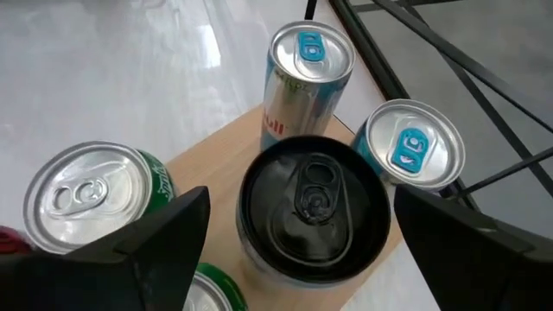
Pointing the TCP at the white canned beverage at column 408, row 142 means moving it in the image up.
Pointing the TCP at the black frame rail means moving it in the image up.
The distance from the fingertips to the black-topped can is 6 millimeters.
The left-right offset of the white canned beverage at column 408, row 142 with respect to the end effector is 59 millimeters right.
